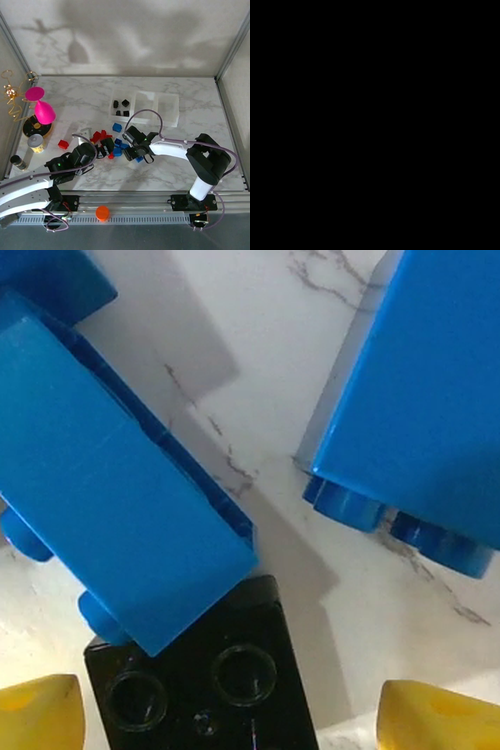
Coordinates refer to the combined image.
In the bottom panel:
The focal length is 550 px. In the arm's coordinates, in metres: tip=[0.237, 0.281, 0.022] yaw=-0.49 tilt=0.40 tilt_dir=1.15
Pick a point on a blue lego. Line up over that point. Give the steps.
Blue lego: at (82, 475)
Going straight down, the gripper lands at: (232, 706)
Error right in the picture: about -0.018 m
Error up in the picture: about 0.039 m
Picture right, in the arm's axes = (cos(yaw), sin(yaw)) = (cos(-0.49), sin(-0.49)) = (0.882, -0.471)
Picture up, in the arm's axes = (-sin(yaw), cos(yaw)) = (0.471, 0.882)
Move = error right * picture right + error up * picture up = -0.018 * (0.882, -0.471) + 0.039 * (0.471, 0.882) = (0.002, 0.043) m
New position = tip + move = (0.237, 0.281) + (0.002, 0.043) = (0.239, 0.324) m
Distance to move = sqrt(0.002^2 + 0.043^2) = 0.043 m
Already lined up (within 0.02 m)? 0.043 >= 0.02, so no
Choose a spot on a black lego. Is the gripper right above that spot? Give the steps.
Black lego: at (208, 715)
Going straight down, the gripper lands at: (232, 706)
Error right in the picture: about -0.004 m
Error up in the picture: about 0.003 m
Picture right, in the arm's axes = (cos(yaw), sin(yaw)) = (cos(-0.49), sin(-0.49)) = (0.882, -0.471)
Picture up, in the arm's axes = (-sin(yaw), cos(yaw)) = (0.471, 0.882)
Move = error right * picture right + error up * picture up = -0.004 * (0.882, -0.471) + 0.003 * (0.471, 0.882) = (-0.002, 0.005) m
New position = tip + move = (0.237, 0.281) + (-0.002, 0.005) = (0.235, 0.286) m
Distance to move = sqrt((-0.002)^2 + 0.005^2) = 0.005 m
Lined up (within 0.02 m)? 0.005 < 0.02, so yes
